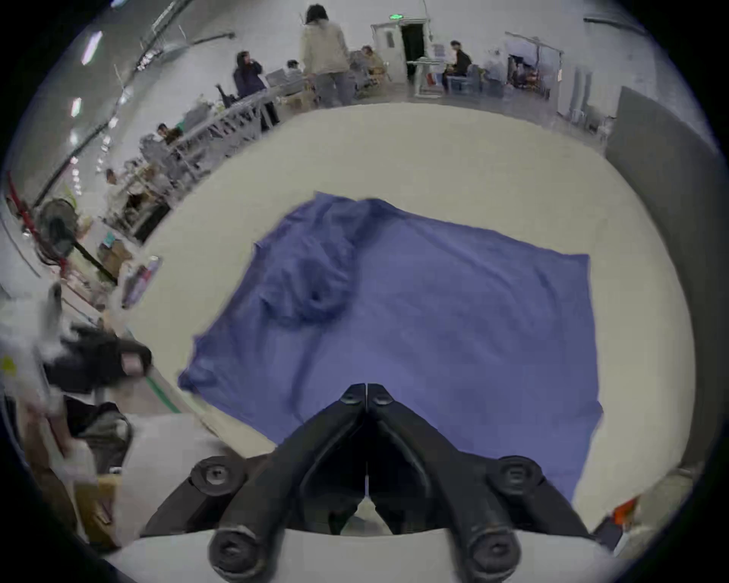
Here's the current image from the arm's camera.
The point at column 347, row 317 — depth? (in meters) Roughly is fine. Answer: 0.28
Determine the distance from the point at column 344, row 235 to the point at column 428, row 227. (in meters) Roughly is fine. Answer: 0.14
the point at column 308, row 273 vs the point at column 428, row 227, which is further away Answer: point at column 428, row 227
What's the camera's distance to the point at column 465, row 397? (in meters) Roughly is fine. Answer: 0.20
